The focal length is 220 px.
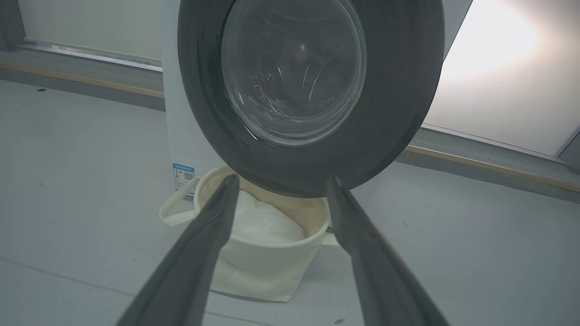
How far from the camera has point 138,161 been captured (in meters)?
0.90

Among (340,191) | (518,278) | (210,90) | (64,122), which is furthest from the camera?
(64,122)

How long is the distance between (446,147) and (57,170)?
188.6 centimetres

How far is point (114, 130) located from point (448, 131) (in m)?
2.02

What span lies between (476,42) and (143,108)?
202.0 cm

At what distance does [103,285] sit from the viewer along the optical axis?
0.49 meters

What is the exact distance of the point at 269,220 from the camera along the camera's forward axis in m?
0.62

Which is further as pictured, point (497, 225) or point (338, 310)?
point (497, 225)

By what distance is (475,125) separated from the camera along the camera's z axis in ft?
5.09

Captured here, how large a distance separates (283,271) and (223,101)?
0.41 m

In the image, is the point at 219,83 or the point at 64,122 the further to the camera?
the point at 64,122

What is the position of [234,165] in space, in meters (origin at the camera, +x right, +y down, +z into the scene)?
(-0.129, 0.017, 0.542)

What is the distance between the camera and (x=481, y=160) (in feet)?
4.32

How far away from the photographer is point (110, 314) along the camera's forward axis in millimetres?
451

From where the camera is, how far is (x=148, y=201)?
28.82 inches

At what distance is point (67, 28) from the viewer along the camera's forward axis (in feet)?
4.39

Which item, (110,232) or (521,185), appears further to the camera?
(521,185)

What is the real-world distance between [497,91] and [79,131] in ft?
7.91

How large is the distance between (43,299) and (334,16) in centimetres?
85.6

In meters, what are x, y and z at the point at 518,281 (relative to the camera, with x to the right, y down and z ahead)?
(0.795, 0.426, 0.719)

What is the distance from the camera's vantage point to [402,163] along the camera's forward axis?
1.29 meters

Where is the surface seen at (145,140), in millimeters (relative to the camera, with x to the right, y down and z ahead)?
(-667, -82, 1035)

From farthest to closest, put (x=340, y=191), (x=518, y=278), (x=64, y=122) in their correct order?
(x=64, y=122) → (x=518, y=278) → (x=340, y=191)
